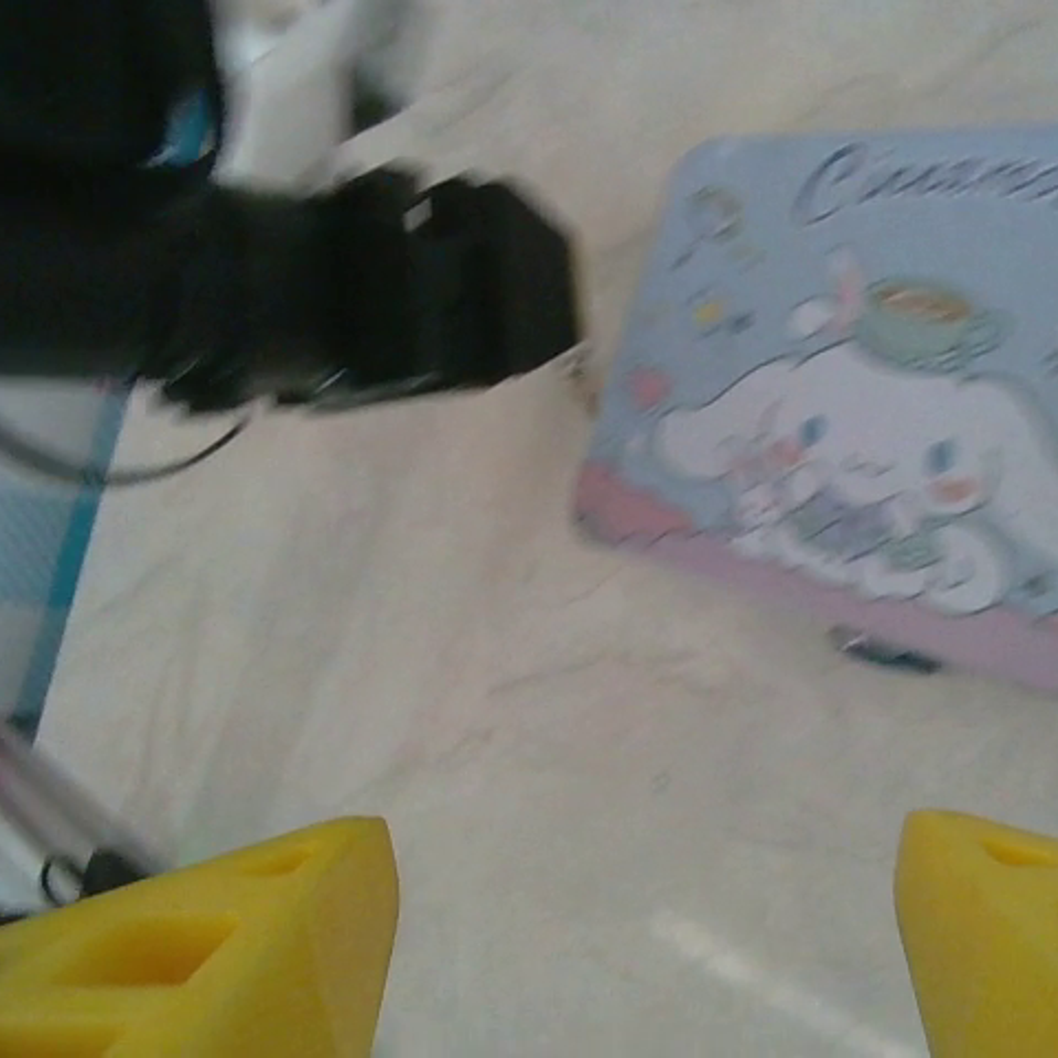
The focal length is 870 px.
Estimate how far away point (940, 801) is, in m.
0.26
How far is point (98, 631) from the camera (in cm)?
59.2
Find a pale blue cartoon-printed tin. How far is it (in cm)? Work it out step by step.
Location: (970, 395)
Opposite edges: (893, 643), (1040, 128)
Size in pixels = √((1040 - 893)² + (643 - 128)²) = 536 px
Physical size ≈ 12.7 cm
Distance = focal length × physical size / size in pixels = 870 × 12.7 / 536 = 20.6 cm
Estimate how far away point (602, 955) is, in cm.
32.0
